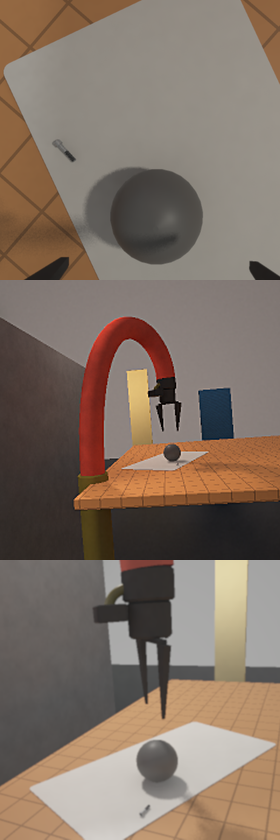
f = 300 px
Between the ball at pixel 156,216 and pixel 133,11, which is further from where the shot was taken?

pixel 133,11

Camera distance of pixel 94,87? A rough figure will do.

around 25 centimeters

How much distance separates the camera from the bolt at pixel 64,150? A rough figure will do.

around 25 centimeters

